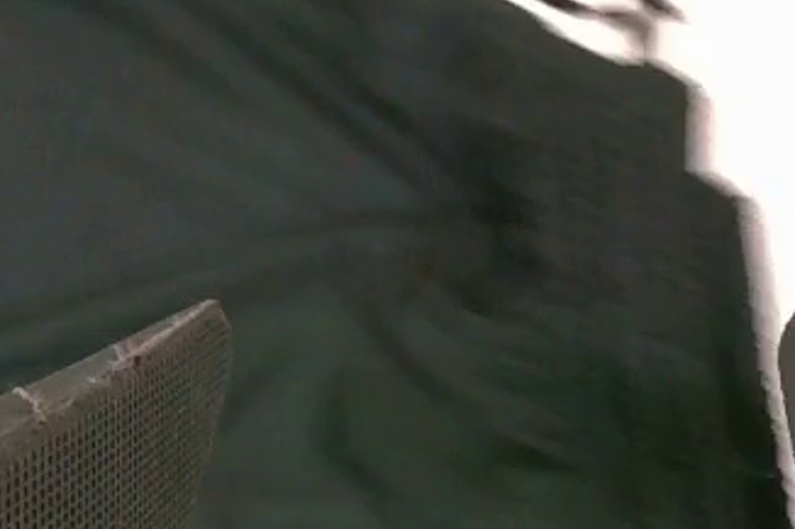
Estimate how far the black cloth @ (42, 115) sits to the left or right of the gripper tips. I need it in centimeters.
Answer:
left by 16.0
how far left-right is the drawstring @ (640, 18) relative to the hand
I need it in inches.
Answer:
right by 1.5
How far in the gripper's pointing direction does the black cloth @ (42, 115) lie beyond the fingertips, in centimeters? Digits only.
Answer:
14.5
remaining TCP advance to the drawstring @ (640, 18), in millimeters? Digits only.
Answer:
178
